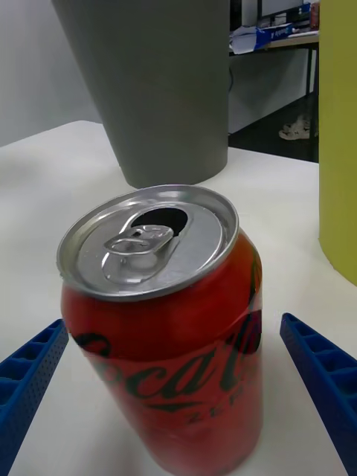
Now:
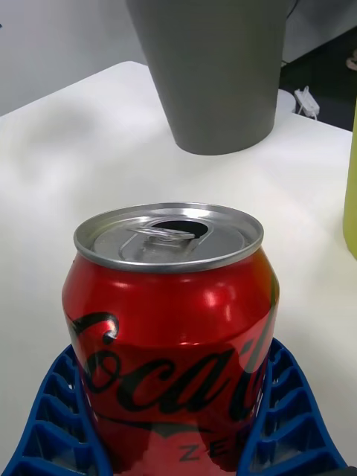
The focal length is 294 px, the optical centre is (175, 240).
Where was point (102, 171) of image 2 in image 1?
[43, 213]
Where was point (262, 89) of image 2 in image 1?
[212, 119]
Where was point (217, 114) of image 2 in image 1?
[168, 144]
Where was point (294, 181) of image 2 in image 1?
[256, 205]
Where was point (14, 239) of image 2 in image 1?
out of view
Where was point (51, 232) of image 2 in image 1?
out of view
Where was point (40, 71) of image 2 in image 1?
out of view
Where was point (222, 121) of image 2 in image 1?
[173, 151]
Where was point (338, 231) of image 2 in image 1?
[313, 247]
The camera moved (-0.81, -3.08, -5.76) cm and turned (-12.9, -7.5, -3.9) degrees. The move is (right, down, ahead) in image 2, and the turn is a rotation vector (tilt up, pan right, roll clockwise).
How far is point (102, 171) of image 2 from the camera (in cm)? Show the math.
In image 1: (43, 213)
Lens distortion: small
Corrected for the turn = (43, 213) rotated by (12.9, 7.5, 3.9) degrees = (86, 139)
Parallax in y = 139 - 171 = -32 px
Pixels from centre = 139 - 240 = -101 px
Depth = (focal length * move down - pixels from centre * move ahead) / parallax = (294 * (-3.08) - (-101) * (-5.76)) / (-32) = (-905.52 - 581.76) / (-32) = -1487.28 / (-32) = 46.5 cm
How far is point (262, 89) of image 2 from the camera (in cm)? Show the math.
In image 1: (212, 119)
Lens distortion: small
Corrected for the turn = (212, 119) rotated by (12.9, 7.5, 3.9) degrees = (272, 32)
Parallax in y = 32 - 89 = -57 px
Pixels from centre = 32 - 240 = -208 px
Depth = (focal length * move down - pixels from centre * move ahead) / parallax = (294 * (-3.08) - (-208) * (-5.76)) / (-57) = (-905.52 - 1198.08) / (-57) = -2103.6 / (-57) = 36.9 cm
